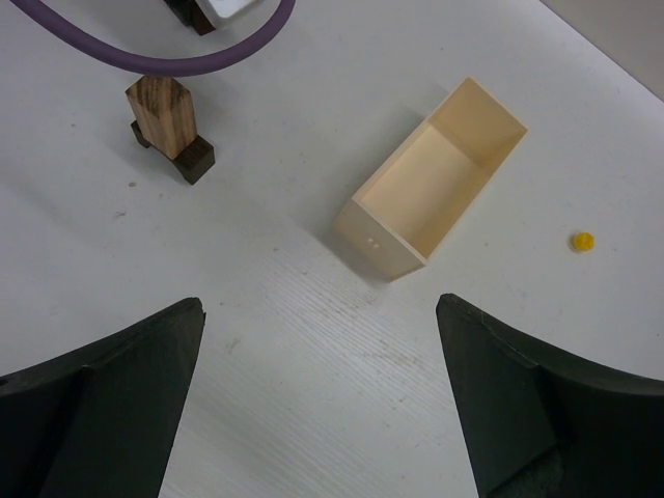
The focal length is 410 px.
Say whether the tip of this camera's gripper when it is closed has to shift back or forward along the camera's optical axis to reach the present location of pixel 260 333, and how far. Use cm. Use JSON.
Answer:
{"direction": "forward", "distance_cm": 18.0}

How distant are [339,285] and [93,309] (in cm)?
19.2

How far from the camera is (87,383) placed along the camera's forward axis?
0.262 ft

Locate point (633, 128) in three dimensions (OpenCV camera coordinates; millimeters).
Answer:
(356, -147, 481)

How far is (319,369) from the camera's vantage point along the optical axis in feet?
1.089

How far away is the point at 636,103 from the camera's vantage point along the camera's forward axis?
0.492 m

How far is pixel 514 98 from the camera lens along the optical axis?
0.450m

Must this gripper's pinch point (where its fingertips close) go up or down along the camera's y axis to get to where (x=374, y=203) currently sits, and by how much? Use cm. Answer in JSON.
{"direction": "up", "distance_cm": 6.3}

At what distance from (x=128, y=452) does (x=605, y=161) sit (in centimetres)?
53.0

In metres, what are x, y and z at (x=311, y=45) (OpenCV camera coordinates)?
(-0.022, -0.207, 0.408)

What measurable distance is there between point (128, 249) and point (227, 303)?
0.292ft

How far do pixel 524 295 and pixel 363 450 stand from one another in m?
0.209

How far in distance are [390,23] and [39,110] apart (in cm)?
34.5

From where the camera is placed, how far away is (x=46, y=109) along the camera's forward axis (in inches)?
13.18

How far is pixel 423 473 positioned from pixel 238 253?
23.5 cm

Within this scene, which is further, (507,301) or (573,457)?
(507,301)

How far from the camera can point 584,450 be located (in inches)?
2.45

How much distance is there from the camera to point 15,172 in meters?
0.318

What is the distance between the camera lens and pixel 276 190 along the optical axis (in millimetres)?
362

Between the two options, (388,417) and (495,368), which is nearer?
(495,368)

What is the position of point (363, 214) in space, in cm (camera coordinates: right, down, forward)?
(2.2, -2.8, 30.0)

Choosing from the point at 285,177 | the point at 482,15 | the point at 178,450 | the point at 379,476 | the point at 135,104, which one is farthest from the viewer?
the point at 482,15

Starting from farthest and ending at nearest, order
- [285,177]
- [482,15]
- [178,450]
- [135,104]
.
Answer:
[482,15]
[285,177]
[178,450]
[135,104]

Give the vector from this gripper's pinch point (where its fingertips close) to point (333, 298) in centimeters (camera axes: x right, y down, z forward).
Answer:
(0.5, 2.0, 20.0)

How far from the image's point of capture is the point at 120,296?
313mm

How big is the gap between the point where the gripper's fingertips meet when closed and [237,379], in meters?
0.198

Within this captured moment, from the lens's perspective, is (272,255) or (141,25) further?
(141,25)
